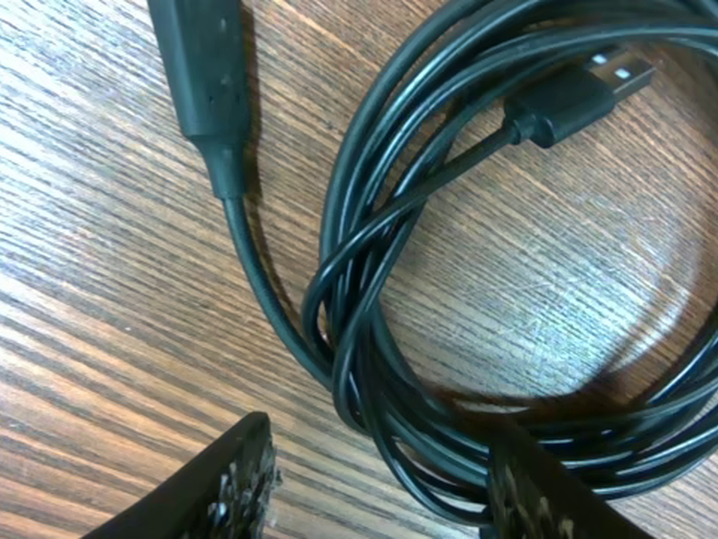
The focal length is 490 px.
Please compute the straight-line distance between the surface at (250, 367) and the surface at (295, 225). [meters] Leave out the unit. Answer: 0.036
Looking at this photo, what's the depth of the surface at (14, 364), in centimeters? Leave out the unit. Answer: 10.8
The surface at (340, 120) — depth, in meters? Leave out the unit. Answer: 0.102
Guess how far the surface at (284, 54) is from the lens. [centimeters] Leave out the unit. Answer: 9.7
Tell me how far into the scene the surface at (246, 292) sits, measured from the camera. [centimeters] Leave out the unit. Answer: 11.0
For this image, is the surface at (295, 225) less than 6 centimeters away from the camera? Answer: No
